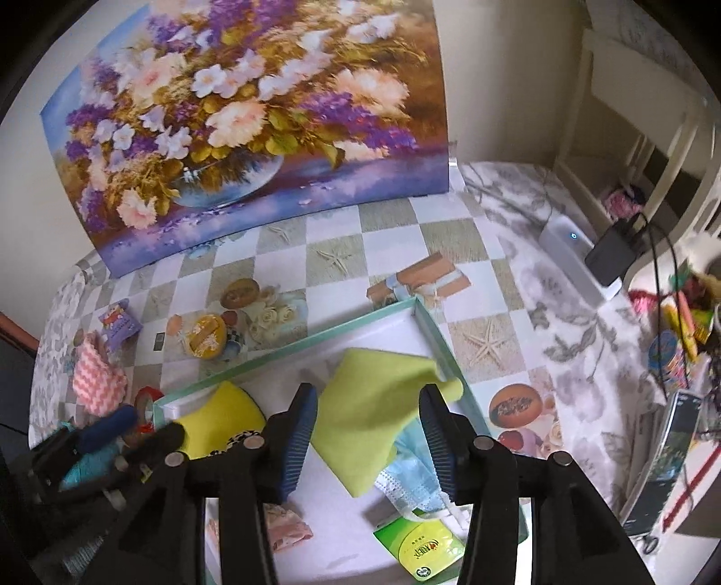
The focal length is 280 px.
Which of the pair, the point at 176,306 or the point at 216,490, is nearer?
the point at 216,490

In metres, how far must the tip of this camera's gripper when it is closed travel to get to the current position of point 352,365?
0.097

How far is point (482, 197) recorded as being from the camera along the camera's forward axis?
1.037ft

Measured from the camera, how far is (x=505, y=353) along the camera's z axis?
0.755 feet

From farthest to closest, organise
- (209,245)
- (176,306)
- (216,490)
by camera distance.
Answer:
1. (209,245)
2. (176,306)
3. (216,490)

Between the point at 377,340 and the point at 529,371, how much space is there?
0.146 metres

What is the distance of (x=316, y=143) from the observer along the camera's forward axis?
0.267 meters

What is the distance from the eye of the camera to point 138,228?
302mm

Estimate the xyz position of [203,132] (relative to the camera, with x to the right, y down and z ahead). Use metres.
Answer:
(-0.192, -0.219, 0.230)

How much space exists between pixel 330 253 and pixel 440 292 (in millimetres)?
127

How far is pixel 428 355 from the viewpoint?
23.7cm

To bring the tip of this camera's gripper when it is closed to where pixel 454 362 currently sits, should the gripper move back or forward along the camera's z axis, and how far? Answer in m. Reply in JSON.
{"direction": "forward", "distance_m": 0.076}

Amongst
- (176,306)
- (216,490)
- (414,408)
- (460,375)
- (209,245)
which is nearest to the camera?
(216,490)

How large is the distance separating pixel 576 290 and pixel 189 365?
446mm

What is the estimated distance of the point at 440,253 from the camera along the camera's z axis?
0.281 metres

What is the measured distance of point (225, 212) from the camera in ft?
1.034

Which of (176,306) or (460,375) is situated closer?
(460,375)

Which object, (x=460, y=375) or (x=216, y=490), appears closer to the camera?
(x=216, y=490)

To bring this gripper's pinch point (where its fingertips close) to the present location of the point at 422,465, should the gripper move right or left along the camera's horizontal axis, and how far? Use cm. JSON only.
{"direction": "right", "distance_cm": 3.9}

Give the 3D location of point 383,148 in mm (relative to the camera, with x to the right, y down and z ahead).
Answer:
(21, -195, 277)

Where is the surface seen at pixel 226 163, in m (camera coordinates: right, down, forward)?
(-0.168, -0.186, 0.267)

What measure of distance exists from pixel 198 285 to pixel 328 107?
268mm

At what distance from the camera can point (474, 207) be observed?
30.6 centimetres

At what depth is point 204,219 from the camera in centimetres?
31.7

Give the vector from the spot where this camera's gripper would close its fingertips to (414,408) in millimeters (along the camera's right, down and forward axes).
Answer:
(31, 24, 43)

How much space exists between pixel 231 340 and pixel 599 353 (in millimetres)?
393

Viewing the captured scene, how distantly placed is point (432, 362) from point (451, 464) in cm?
15.9
